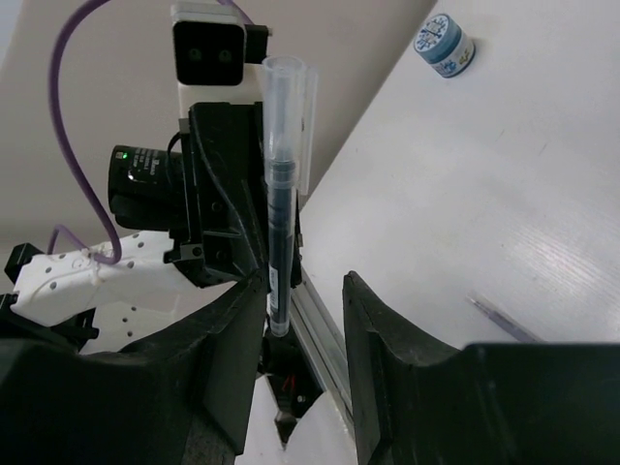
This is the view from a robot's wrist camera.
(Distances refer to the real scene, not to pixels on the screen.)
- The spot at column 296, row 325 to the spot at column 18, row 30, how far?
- 611 mm
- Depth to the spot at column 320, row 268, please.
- 710 mm
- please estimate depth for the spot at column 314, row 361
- 627 mm
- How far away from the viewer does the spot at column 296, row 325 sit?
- 694 mm
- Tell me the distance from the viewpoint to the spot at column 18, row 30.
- 522 mm
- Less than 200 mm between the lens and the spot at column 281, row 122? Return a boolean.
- True
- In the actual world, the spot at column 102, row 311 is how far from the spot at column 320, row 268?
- 365 mm
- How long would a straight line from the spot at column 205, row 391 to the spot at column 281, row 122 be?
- 76 mm
